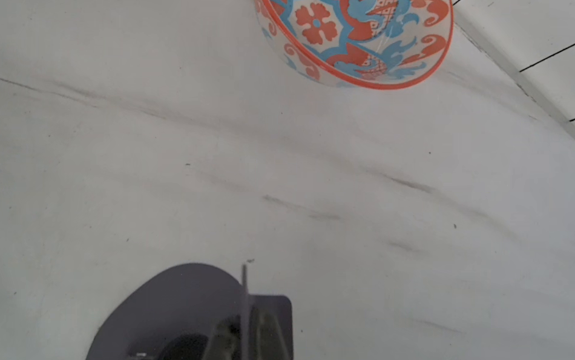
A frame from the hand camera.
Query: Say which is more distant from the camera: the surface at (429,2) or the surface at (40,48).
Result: the surface at (429,2)
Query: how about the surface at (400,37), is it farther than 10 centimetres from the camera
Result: yes
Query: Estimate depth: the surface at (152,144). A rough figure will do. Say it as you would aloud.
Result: twenty centimetres
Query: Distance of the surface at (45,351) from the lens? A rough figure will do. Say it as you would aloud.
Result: sixteen centimetres
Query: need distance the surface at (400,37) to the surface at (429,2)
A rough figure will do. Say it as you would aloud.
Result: two centimetres
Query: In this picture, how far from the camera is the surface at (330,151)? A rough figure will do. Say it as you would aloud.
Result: twenty-four centimetres
